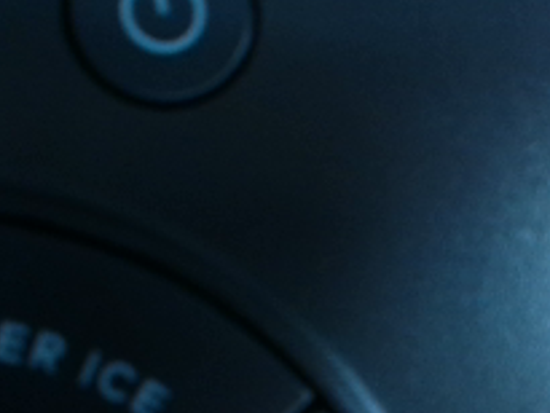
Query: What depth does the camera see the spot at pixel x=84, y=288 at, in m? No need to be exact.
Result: 0.05 meters
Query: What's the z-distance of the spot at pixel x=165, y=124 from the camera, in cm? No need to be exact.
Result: 5 centimeters
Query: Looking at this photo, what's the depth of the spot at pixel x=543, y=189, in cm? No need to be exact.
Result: 6 centimeters
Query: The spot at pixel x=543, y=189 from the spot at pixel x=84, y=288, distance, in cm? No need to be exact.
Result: 3 centimeters
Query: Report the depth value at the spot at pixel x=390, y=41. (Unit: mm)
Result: 56 millimeters
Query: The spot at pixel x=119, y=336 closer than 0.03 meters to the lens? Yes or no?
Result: No
